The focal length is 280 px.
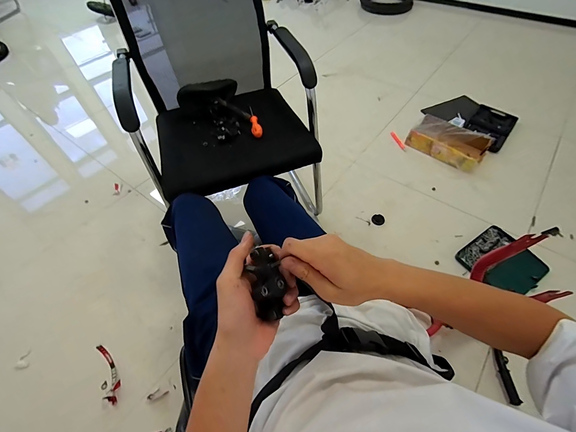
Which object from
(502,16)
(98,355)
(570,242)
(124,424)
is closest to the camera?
(124,424)

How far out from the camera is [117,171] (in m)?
1.482

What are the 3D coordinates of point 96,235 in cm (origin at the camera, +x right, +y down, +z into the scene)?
(-85.0, 8.5, 124.4)

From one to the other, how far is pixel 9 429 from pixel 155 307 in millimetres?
498

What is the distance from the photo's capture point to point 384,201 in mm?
1279

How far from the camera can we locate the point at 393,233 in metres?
1.169

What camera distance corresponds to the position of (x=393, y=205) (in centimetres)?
126.1

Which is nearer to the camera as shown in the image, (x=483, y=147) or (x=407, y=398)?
(x=407, y=398)

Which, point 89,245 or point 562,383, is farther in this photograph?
point 89,245

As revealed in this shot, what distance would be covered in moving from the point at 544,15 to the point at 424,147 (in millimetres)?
1563

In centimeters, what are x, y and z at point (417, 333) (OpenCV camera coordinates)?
(20.7, 18.7, 44.9)

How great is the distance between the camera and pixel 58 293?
109.2 cm

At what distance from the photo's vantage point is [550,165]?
1.374m

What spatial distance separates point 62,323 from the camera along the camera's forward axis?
1.038 metres

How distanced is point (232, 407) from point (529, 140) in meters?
1.773

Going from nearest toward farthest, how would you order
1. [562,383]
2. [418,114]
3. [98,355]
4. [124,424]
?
[562,383]
[124,424]
[98,355]
[418,114]

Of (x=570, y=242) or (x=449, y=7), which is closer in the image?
(x=570, y=242)

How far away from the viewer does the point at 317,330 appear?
0.392 m

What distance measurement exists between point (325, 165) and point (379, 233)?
1.415ft

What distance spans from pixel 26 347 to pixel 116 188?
29.32 inches

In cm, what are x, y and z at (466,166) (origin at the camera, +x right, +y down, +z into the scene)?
(85.3, -23.7, 133.8)

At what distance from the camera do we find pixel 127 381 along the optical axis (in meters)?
0.912

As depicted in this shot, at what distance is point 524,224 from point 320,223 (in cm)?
84.9
